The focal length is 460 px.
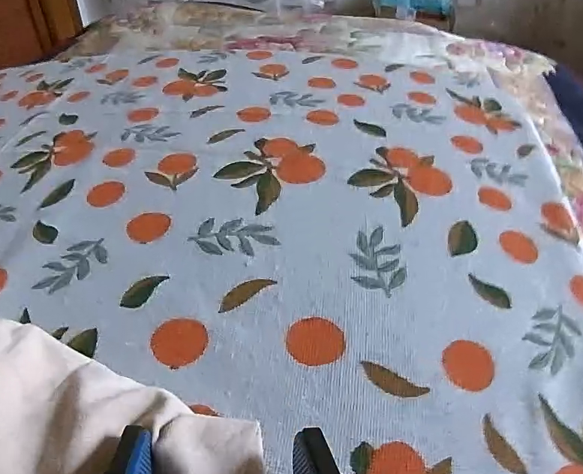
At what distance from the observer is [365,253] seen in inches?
8.23

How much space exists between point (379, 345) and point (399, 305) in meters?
0.02

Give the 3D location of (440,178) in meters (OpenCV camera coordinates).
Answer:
(0.084, -0.035, 0.254)

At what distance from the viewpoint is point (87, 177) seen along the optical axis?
0.27m

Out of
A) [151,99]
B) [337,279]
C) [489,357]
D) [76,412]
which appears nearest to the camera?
[76,412]

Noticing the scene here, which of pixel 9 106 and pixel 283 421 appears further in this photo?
pixel 9 106

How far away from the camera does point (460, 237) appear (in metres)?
0.22

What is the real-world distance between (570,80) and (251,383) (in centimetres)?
112.4

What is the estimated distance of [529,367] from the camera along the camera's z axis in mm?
164

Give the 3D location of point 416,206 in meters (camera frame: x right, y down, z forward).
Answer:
(0.064, -0.017, 0.234)

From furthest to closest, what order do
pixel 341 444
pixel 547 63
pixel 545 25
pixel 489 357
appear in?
pixel 545 25
pixel 547 63
pixel 489 357
pixel 341 444

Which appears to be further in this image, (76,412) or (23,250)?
(23,250)

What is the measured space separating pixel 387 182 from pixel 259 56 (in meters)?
0.21

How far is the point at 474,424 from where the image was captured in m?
0.15

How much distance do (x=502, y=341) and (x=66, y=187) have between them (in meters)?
0.25

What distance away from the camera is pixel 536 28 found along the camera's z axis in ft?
5.39

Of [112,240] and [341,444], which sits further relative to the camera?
[112,240]

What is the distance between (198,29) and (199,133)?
3.023 ft

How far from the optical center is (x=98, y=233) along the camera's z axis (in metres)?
0.23

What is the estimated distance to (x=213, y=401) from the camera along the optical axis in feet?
0.51

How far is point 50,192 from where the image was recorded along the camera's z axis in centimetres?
25.7

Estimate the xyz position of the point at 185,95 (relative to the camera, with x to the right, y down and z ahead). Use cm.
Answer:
(-7.7, -11.2, 34.1)

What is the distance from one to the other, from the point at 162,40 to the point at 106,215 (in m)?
0.92
